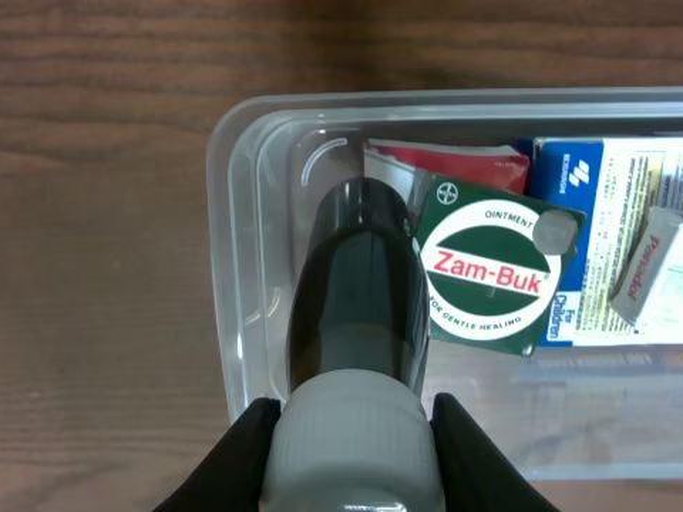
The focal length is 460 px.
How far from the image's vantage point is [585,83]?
0.219 m

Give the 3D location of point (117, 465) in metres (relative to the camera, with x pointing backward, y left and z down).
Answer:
(-0.284, 0.139, 0.130)

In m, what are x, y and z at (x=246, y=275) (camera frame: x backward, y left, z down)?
(-0.248, 0.051, 0.010)

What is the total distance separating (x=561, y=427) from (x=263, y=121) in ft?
0.801

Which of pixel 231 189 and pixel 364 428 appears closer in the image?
pixel 364 428

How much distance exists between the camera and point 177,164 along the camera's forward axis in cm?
23.2

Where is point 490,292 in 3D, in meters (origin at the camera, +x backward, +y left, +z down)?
(-0.177, -0.057, 0.014)

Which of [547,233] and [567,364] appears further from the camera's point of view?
[567,364]

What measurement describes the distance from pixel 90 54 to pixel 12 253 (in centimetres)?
11.4

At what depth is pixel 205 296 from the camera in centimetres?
25.2

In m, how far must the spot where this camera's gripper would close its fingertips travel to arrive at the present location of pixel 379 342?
0.018

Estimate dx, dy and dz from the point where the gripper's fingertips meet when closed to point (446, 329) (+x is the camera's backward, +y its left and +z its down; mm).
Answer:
(-85, -42, -5)

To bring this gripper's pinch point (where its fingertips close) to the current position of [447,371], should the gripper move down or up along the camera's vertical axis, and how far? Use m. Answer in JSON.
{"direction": "down", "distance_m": 0.032}

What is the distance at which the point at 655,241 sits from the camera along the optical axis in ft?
0.631

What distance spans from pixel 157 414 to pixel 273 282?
111 mm

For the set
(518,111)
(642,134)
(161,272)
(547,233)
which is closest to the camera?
(547,233)

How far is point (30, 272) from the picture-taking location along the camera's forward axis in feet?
0.816

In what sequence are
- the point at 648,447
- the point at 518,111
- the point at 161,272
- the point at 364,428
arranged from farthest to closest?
the point at 648,447 → the point at 161,272 → the point at 518,111 → the point at 364,428

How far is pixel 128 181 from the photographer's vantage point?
0.769 feet

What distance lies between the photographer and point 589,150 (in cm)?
19.6

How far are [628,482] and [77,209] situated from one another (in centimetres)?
36.2

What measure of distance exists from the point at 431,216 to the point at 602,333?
0.119 m

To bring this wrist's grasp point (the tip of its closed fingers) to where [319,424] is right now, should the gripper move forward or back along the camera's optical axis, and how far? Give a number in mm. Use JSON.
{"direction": "back", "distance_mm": 18}

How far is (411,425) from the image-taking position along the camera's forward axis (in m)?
0.079

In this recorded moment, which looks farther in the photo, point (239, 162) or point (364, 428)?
point (239, 162)

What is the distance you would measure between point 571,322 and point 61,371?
278 millimetres

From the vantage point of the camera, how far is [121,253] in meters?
0.245
